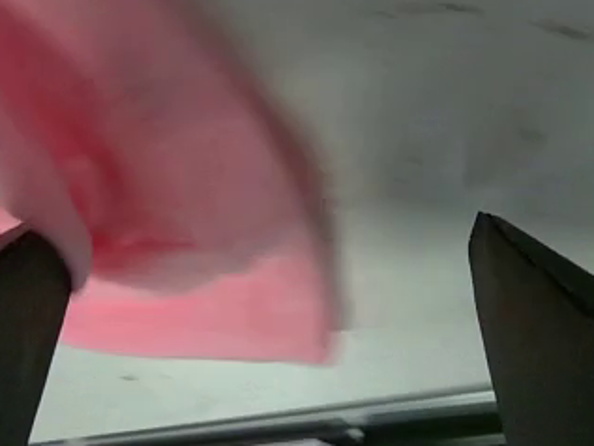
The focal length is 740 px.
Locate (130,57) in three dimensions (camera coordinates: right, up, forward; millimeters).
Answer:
(-30, 30, 129)

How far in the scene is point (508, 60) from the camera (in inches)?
4.74

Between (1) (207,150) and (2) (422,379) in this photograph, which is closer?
(1) (207,150)

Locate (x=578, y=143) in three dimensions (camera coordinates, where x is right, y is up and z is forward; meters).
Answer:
(0.053, 0.015, 0.136)

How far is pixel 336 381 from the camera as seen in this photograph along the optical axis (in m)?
0.24

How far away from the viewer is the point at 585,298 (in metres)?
0.10

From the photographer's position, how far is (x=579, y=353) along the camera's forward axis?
0.315ft

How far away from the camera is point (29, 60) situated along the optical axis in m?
0.13

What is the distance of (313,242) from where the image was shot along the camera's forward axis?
6.75 inches

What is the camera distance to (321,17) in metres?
0.12

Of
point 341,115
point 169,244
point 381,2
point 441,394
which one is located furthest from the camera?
point 441,394

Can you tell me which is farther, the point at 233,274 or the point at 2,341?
the point at 233,274

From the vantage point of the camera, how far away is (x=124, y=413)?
286 mm

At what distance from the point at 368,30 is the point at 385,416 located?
0.17m

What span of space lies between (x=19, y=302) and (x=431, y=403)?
0.16 metres

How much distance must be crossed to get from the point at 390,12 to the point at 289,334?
11.3 centimetres

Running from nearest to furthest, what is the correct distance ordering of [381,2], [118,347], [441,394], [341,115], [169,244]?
1. [381,2]
2. [341,115]
3. [169,244]
4. [118,347]
5. [441,394]

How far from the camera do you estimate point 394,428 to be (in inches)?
10.39

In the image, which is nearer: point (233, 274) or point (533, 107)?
point (533, 107)

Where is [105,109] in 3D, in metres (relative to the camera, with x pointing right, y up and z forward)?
(-0.037, 0.022, 0.140)

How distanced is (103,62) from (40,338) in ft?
0.17

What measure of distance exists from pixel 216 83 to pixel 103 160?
3.4cm

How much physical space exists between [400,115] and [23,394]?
8.1 centimetres
